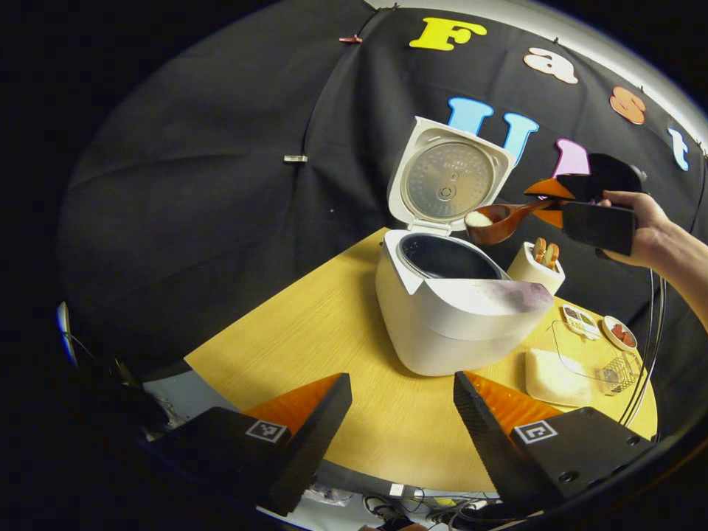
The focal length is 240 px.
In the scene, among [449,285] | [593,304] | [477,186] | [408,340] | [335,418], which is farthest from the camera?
[593,304]

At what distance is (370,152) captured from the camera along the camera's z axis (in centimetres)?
79.3

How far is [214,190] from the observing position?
621mm

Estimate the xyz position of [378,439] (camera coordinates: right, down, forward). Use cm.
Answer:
(1.6, 25.2, 22.2)

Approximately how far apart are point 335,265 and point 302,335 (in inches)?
10.45

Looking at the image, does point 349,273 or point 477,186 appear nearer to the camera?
point 477,186

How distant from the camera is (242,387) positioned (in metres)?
0.26

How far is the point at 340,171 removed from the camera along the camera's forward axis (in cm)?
85.9

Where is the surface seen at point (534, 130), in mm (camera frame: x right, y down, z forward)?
(573, -538, 493)

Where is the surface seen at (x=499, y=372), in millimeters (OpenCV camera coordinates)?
(259, 229, 332)

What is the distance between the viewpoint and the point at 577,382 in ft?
0.78

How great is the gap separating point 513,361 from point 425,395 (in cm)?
22.3

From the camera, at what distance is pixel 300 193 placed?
91.8 cm

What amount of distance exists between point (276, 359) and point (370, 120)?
892mm

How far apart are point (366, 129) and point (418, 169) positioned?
1.745ft

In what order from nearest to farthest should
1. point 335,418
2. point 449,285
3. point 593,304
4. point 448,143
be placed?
point 335,418 → point 449,285 → point 448,143 → point 593,304

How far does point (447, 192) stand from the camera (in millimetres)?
433

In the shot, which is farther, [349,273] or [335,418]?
[349,273]

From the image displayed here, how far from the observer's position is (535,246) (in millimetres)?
499

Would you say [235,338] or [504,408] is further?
[235,338]

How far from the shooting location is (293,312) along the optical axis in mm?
422

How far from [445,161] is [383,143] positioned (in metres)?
0.47

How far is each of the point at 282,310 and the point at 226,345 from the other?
0.13m
